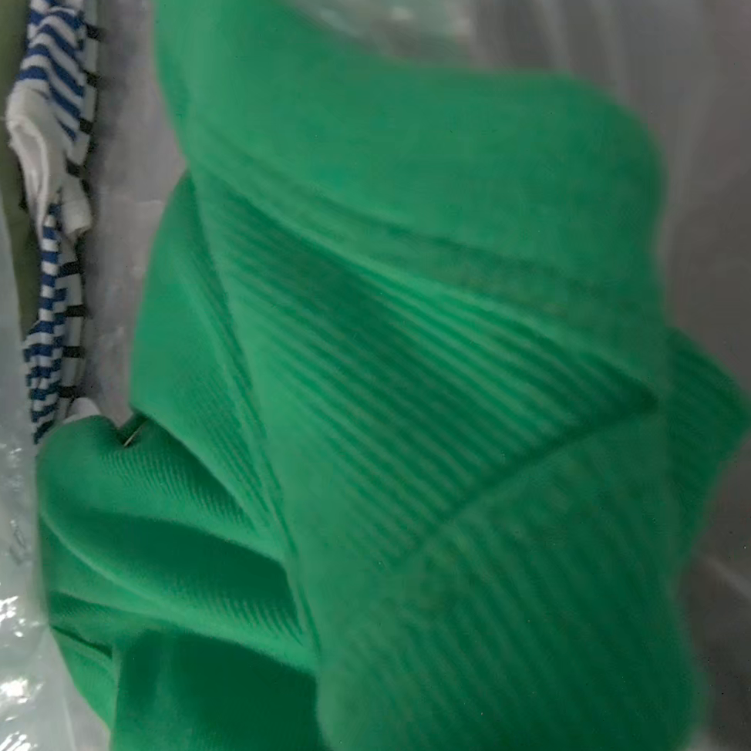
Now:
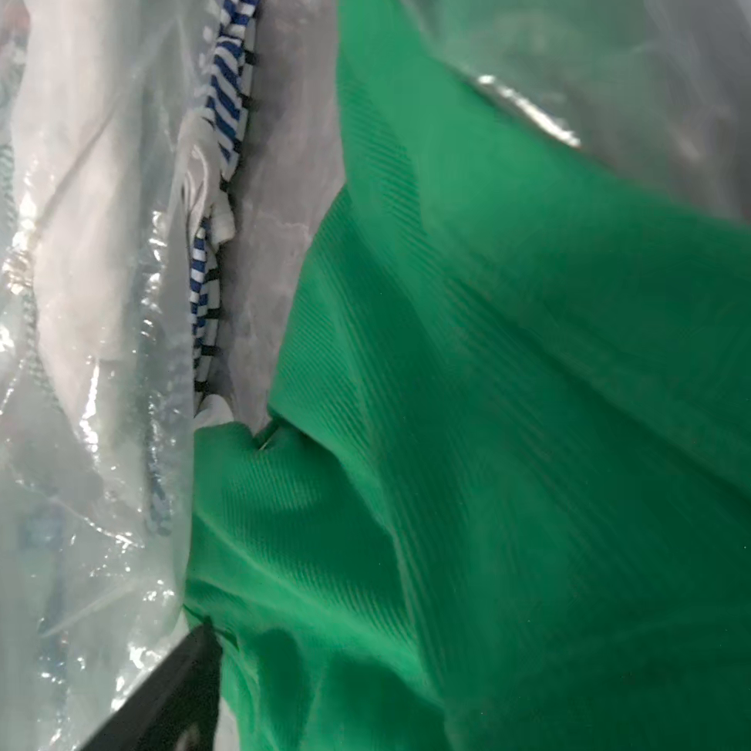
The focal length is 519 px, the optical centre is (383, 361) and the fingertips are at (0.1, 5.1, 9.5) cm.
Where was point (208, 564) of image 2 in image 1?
[69, 577]
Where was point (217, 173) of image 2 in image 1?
[60, 152]
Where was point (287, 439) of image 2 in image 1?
[151, 434]
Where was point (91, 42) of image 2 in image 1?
out of view
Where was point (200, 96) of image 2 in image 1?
[30, 68]
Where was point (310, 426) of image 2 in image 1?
[164, 414]
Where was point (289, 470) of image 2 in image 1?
[154, 466]
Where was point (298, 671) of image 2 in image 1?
[154, 673]
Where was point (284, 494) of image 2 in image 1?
[149, 492]
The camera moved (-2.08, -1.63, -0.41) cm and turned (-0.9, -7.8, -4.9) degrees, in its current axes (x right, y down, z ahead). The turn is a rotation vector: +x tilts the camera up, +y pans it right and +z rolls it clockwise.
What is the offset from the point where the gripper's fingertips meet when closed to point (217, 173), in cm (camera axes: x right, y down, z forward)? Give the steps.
In image 1: (60, 152)
Lens distortion: small
Corrected for the turn = (60, 152) rotated by (0.9, 7.8, 4.9) degrees = (167, 135)
Disparity in x = 167 - 217 = -50 px
Pixels from centre = 167 - 383 = -216 px
Depth = (focal length * move right - pixels from centre * move ahead) / disparity = (519 * (-2.08) - (-216) * (-0.41)) / (-50) = (-1079.52 - 88.56) / (-50) = -1168.08 / (-50) = 23.4 cm
Right of the camera ≈ -7.5 cm
Down from the camera ≈ -8.0 cm
From the fingertips = (right, down, depth) - fingertips = (-7.5, -8.0, 23.4) - (0.1, 5.1, 9.5) = (-7.6, -13.1, 13.9) cm
If I closed now, would that point be between the fingertips? no
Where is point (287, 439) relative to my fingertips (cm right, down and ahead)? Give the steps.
In image 1: (151, 434)
Lens distortion: small
Corrected for the turn = (151, 434) rotated by (0.9, 7.8, 4.9) degrees = (227, 406)
Disparity in x = 227 - 287 = -60 px
Pixels from centre = 227 - 383 = -156 px
Depth = (focal length * move right - pixels from centre * move ahead) / disparity = (519 * (-2.08) - (-156) * (-0.41)) / (-60) = (-1079.52 - 63.96) / (-60) = -1143.48 / (-60) = 19.1 cm
Right of the camera ≈ -3.5 cm
Down from the camera ≈ 2.7 cm
From the fingertips = (right, down, depth) - fingertips = (-3.5, 2.7, 19.1) - (0.1, 5.1, 9.5) = (-3.6, -2.4, 9.6) cm
If I closed now, would that point be between the fingertips? no
